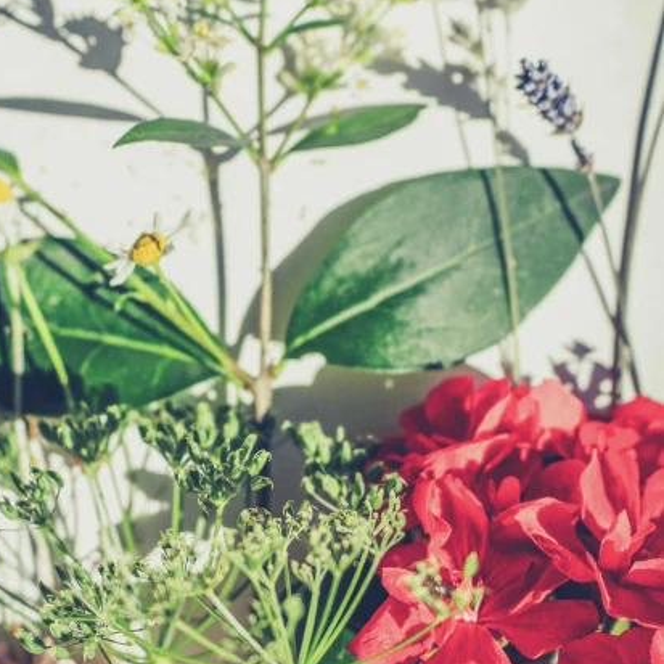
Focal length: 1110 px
Between the lavender sprig at (550, 97) and pixel (635, 512), the one lying at greater depth is the lavender sprig at (550, 97).
Seen from the camera, the green leaf at (441, 267) lies at a depth of 22.8 centimetres.
The scene depth at pixel (182, 208) is 23.8 centimetres.
Judging by eye, the thin green stem at (44, 333) is 21.7 centimetres from the camera.
From where the picture was taken, pixel (344, 274) is about 22.6 centimetres away.
A straight line from the green leaf at (441, 267) to the thin green stem at (44, 333) would be 8.2 centimetres long.
